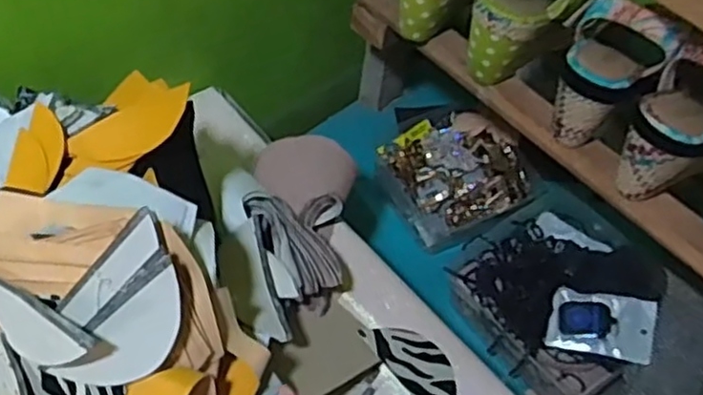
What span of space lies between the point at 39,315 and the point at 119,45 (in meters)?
0.336

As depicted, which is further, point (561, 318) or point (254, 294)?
point (561, 318)

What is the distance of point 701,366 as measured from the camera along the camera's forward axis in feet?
2.532

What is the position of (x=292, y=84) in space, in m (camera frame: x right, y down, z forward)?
(-0.078, -0.145, 0.931)

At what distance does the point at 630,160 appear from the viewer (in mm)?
616

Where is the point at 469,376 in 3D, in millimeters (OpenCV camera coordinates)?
(103, 161, 648)

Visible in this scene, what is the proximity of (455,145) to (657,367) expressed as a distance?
33.0cm

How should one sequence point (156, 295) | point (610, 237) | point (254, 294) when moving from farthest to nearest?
point (610, 237), point (254, 294), point (156, 295)

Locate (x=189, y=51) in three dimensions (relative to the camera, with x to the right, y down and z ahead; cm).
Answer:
(-17.7, -15.8, 77.2)

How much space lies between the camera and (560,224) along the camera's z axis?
0.873 metres

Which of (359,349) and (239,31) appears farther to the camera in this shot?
(239,31)

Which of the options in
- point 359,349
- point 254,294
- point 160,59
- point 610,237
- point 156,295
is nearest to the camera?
point 156,295

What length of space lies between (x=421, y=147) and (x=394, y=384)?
33.9 centimetres

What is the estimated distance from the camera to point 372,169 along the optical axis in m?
0.945

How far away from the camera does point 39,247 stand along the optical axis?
0.449 meters

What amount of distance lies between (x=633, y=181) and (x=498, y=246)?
0.750 ft

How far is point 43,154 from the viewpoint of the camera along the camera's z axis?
1.671ft

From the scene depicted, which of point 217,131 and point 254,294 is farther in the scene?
point 217,131

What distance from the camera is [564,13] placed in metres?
0.643

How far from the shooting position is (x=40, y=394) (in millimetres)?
462

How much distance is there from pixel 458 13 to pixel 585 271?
0.314 m

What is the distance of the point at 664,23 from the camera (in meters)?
0.571

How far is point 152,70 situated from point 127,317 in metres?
0.366
